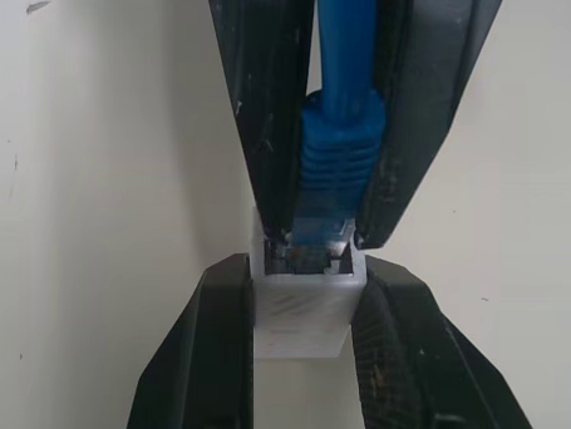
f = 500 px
**Which is further off, the spot at (344, 340) or the spot at (99, 87)?**
the spot at (99, 87)

**Give the 3D distance separating the spot at (99, 87) and the white coupler seen at (299, 316). Give it in centimetres.**
8.6 centimetres

**How far does the camera sit from the spot at (68, 126)? Give it in centimetres.**
12.8 centimetres

**distance camera the white coupler seen at (299, 316)
Give it in centimetres.**
9.3 centimetres

**Quick one: the spot at (72, 75) nearer the lens than the spot at (313, 162)? Write 1 for yes and 0 for no.**
0

**What distance is there between the spot at (344, 340) and the spot at (313, 162)? Give it in centimetres.**
5.7 centimetres

**In this picture, how far from the camera is the spot at (288, 277)? Give it in centimetres.**
8.4 centimetres

**How far does the spot at (234, 370) lie from the point of view of this shot? Give it in centimetres.**
6.4 centimetres

